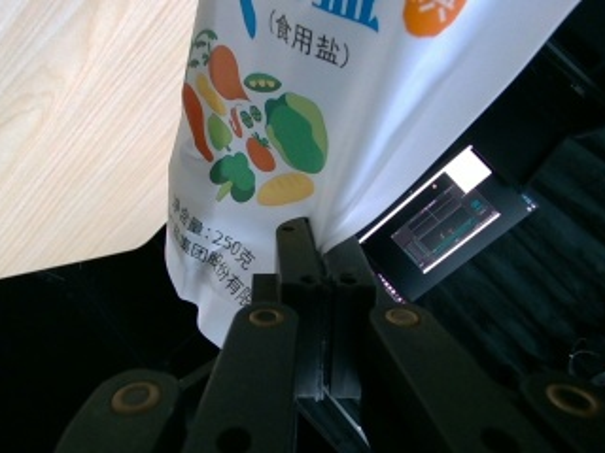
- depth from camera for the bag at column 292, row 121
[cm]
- Approximately 9.8 centimetres.
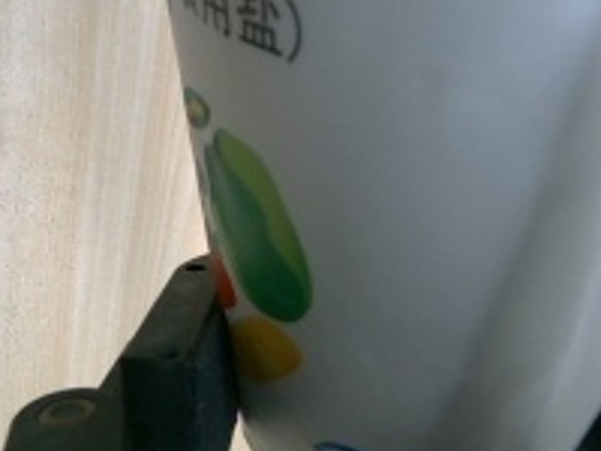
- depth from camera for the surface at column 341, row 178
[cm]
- Approximately 6.0 centimetres.
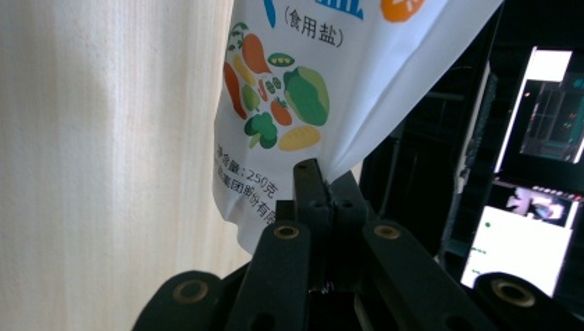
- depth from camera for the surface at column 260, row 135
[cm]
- Approximately 13.0 centimetres.
